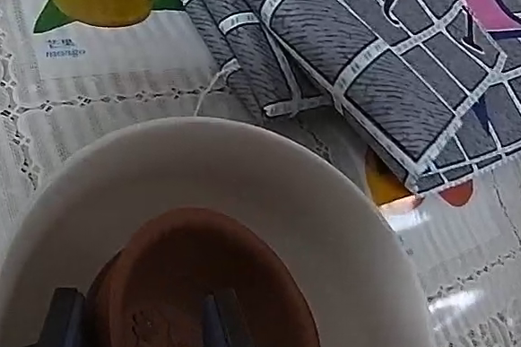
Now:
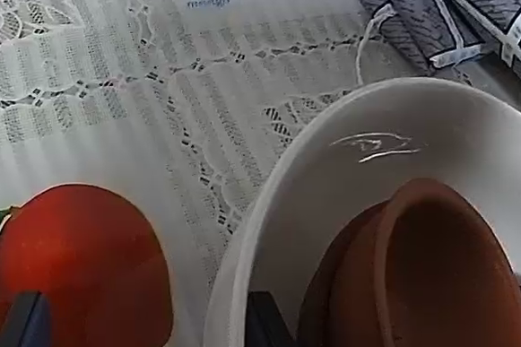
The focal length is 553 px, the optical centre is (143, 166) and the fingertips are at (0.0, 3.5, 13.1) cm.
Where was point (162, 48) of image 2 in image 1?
[18, 90]
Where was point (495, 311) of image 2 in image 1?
[280, 331]
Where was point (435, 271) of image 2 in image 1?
[207, 291]
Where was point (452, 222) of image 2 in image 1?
[230, 248]
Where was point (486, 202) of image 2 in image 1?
[274, 233]
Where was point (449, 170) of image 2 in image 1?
[234, 203]
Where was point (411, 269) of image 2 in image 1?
[178, 287]
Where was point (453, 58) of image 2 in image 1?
[288, 108]
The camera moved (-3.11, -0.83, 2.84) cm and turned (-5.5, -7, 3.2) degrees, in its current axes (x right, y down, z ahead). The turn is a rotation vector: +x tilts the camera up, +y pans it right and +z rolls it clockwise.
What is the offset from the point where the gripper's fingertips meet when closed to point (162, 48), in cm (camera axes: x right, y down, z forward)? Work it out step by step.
In image 1: (18, 90)
Lens distortion: small
With the camera's turn undone = (18, 90) rotated by (5.5, 7, -3.2) degrees = (80, 42)
Parallax in x = 80 - 162 = -82 px
Pixels from centre = 80 - 143 = -63 px
Depth = (focal length * move right - pixels from centre * move ahead) / parallax = (553 * (-3.11) - (-63) * 2.84) / (-82) = (-1719.83 - (-178.92)) / (-82) = -1540.91 / (-82) = 18.8 cm
Right of the camera = (x - centre x) * depth / focal length = (162 - 143) * 18.8 / 553 = 0.6 cm
Down from the camera = (y - centre y) * depth / focal length = (48 - 166) * 18.8 / 553 = -4.0 cm
From the fingertips = (right, down, depth) - fingertips = (0.6, -4.0, 18.8) - (0.0, 3.5, 13.1) = (0.6, -7.5, 5.7) cm
Would closing now pinch that exact spot? no
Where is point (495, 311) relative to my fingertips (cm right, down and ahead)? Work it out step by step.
In image 1: (280, 331)
Lens distortion: too large to triangulate
Estimated depth ~ 11.5 cm
Right of the camera ~ 8.9 cm
Down from the camera ~ 3.6 cm
From the fingertips = (right, down, depth) - fingertips = (8.9, 3.6, 11.5) - (0.0, 3.5, 13.1) = (8.9, 0.1, -1.6) cm
Would closing now pinch that exact spot? no
